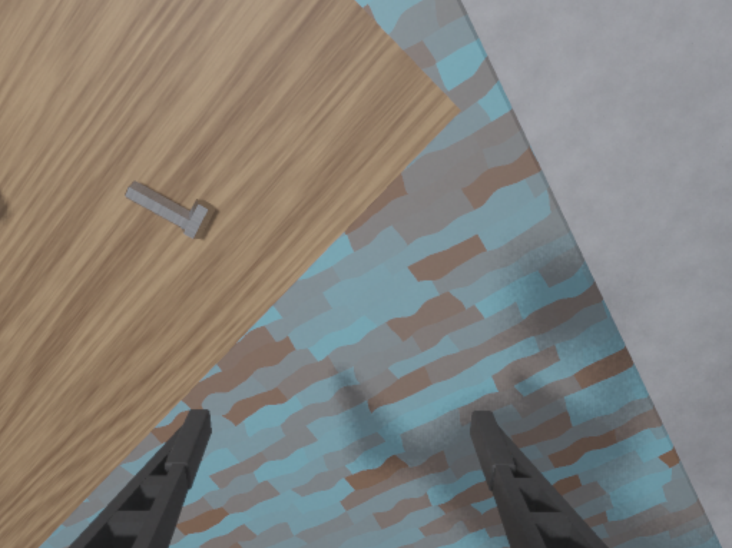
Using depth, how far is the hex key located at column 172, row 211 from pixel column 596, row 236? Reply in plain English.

A straight line from the hex key located at column 172, row 211 to pixel column 596, row 236 would be 117.3 cm long.

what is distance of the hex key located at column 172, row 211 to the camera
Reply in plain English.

Judging by eye, the hex key located at column 172, row 211 is 24.2 cm from the camera.

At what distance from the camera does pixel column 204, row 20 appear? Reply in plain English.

In this image, the depth of pixel column 204, row 20 is roughly 22.1 cm.

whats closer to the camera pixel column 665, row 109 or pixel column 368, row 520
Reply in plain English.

For pixel column 665, row 109 versus pixel column 368, row 520, closer to the camera is pixel column 368, row 520.

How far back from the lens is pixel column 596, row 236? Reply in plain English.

In this image, the depth of pixel column 596, row 236 is roughly 123.5 cm.

